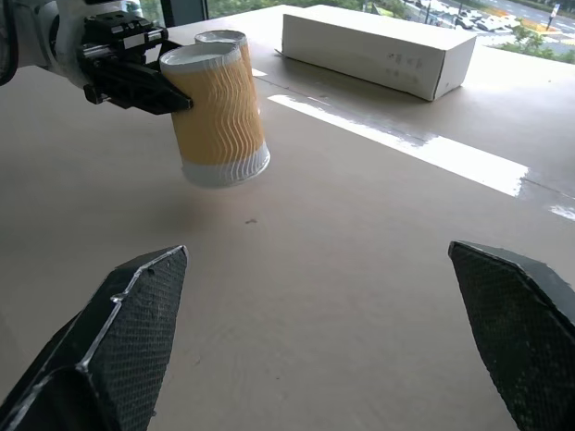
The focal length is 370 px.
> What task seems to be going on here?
Handling paper cups with robot grippers
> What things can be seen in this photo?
Robot grippers, ridged paper cups, a white box, a table, a window
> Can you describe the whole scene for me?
A robot gripper on the left is by tan and white ridged cups above a plain, light brownish-grey tabletop. A long white box lies near the back of the table, with windows behind it showing greenery and a road outside. The open dark jaws of another gripper frame the bottom of the view.
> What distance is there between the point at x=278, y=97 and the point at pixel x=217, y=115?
approx. 214 millimetres
